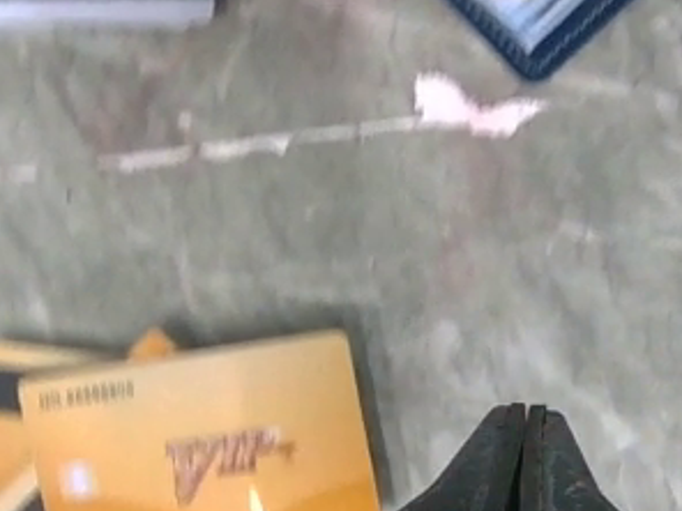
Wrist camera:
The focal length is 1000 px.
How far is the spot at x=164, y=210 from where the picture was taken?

27.3 cm

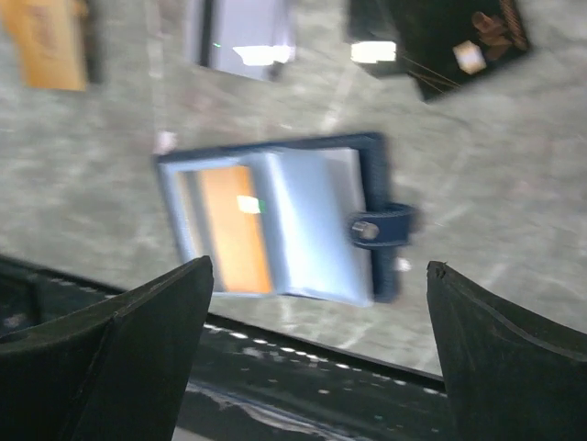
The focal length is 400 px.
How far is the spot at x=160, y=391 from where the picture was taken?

11.0 cm

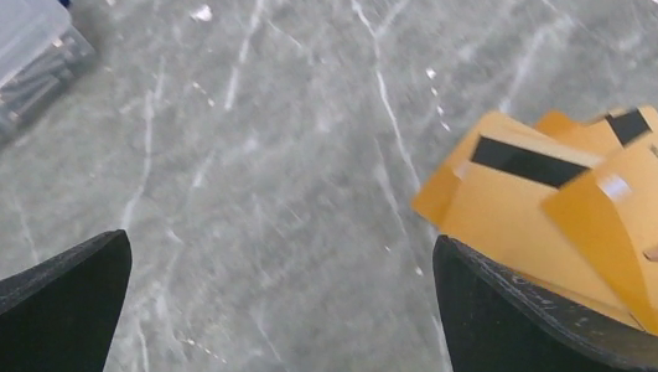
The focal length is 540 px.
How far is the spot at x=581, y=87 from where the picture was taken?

23.7 cm

